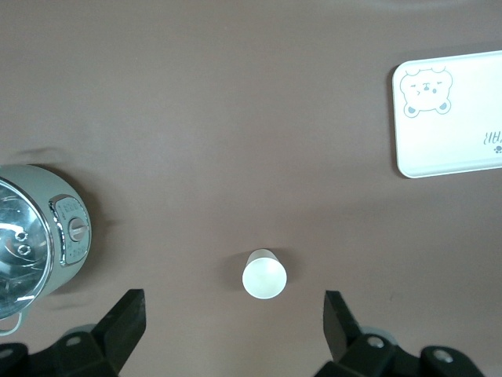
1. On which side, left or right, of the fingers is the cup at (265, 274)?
Right, as far as I can tell.
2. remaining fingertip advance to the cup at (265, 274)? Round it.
Approx. 35 centimetres.
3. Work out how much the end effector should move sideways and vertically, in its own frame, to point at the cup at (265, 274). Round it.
Move the gripper 3 centimetres right and 11 centimetres down.
